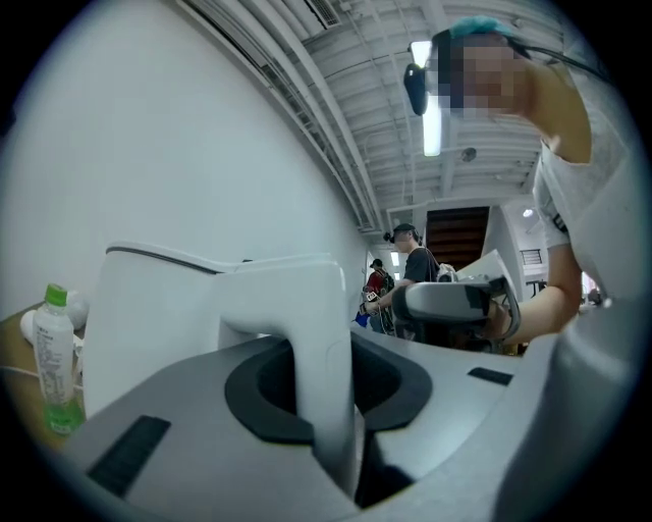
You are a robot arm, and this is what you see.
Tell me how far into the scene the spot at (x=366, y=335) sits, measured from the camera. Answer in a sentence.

The picture puts the spot at (x=366, y=335) at a depth of 3.5 inches.

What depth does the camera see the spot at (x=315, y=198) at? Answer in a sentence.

From the lens, the spot at (x=315, y=198) is about 63.2 inches away.

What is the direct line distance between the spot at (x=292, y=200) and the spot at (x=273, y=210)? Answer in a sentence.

The Euclidean distance from the spot at (x=292, y=200) to the spot at (x=273, y=210) measures 10.5 inches.

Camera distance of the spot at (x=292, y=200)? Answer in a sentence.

Along the camera's viewing axis, the spot at (x=292, y=200) is 50.4 inches out.

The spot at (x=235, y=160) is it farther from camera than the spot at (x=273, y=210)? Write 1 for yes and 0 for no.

0

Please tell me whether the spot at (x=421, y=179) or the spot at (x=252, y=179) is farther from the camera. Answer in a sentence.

Measured from the camera, the farther of the spot at (x=421, y=179) and the spot at (x=252, y=179) is the spot at (x=421, y=179).

